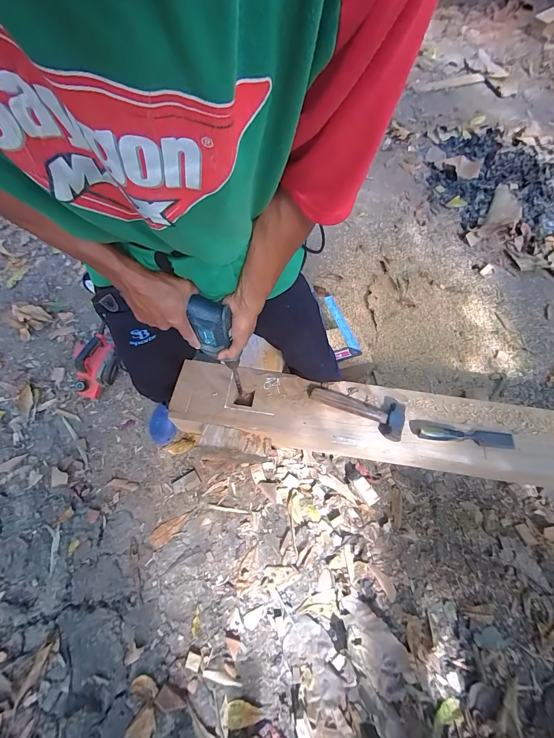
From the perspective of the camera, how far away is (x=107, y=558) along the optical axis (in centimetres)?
98.1

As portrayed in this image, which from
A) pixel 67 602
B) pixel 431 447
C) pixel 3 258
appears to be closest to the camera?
pixel 431 447

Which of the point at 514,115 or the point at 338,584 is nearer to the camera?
the point at 338,584

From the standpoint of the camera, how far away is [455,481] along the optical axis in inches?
41.51

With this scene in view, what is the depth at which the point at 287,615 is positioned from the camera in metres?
0.906

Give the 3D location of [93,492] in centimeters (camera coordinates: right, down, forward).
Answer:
(-63.3, 42.5, 106.8)

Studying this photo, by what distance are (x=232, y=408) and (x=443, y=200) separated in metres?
1.612

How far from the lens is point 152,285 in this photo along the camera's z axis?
0.444 m

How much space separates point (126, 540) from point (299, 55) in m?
1.218

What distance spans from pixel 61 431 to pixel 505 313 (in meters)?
1.871

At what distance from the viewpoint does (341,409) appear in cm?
78.4

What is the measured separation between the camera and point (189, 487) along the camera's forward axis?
3.515 feet

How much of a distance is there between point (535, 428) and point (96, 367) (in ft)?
4.519

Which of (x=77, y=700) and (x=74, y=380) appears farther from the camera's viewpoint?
(x=74, y=380)

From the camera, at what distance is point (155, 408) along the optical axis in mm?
1165

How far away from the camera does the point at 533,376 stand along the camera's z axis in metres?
1.208

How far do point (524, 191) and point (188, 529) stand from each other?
217.9cm

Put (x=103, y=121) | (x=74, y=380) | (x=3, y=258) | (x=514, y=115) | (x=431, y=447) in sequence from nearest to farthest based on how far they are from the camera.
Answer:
1. (x=103, y=121)
2. (x=431, y=447)
3. (x=74, y=380)
4. (x=3, y=258)
5. (x=514, y=115)

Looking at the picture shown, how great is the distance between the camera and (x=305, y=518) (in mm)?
1021

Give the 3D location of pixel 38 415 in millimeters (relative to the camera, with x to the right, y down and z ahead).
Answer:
(-903, 177, 1174)

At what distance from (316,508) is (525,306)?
49.48 inches

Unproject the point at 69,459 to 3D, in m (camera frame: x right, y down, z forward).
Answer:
(-0.746, 0.324, 1.113)

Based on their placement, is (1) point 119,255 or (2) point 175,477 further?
(2) point 175,477
